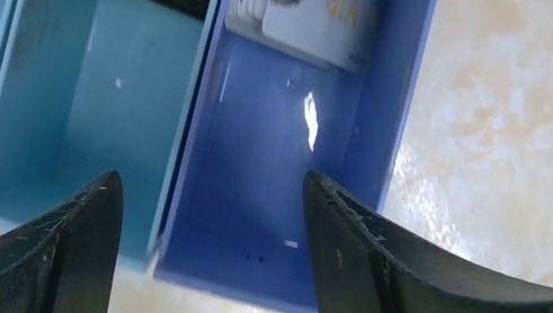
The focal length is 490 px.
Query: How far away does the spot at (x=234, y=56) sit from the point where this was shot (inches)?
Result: 9.4 inches
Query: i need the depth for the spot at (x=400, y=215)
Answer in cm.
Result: 25.5 centimeters
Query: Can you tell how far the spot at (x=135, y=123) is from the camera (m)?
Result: 0.242 meters
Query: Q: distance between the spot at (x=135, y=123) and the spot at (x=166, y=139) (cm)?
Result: 1.8 centimeters
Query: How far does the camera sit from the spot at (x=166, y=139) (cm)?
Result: 24.3 centimeters
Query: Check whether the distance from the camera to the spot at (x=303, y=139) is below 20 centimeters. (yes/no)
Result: no
